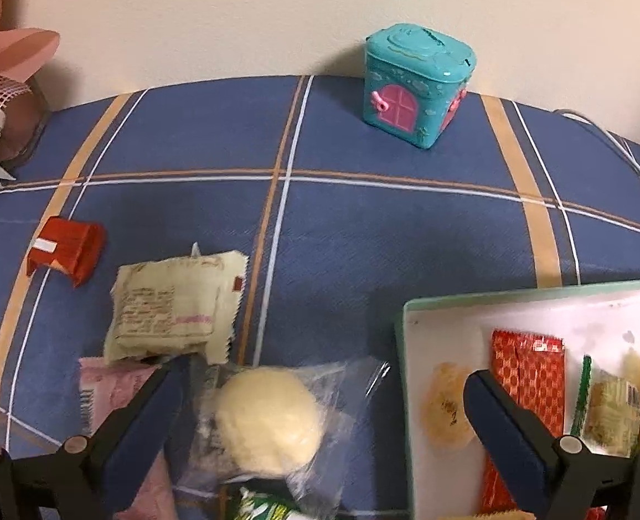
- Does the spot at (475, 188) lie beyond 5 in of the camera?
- yes
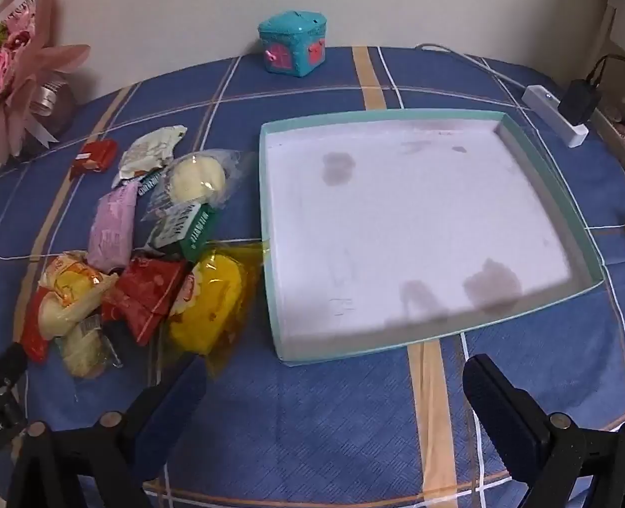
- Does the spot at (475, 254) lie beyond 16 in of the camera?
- no
